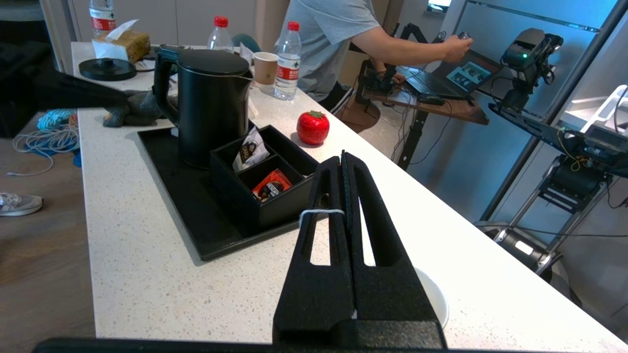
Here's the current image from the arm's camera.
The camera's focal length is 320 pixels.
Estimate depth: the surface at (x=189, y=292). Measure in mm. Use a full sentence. The surface at (x=189, y=292) sits 389 mm from the camera.
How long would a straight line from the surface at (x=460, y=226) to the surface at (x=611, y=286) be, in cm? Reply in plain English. Straight-line distance, the surface at (x=460, y=226) to the surface at (x=611, y=286): 120.1 cm.
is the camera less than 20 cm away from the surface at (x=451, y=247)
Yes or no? No.
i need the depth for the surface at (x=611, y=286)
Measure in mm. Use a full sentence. From where the picture was taken, the surface at (x=611, y=286) is about 1262 mm away.
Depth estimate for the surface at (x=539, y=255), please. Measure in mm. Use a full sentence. The surface at (x=539, y=255) appears at a camera distance of 1076 mm.
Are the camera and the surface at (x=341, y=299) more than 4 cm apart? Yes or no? Yes.
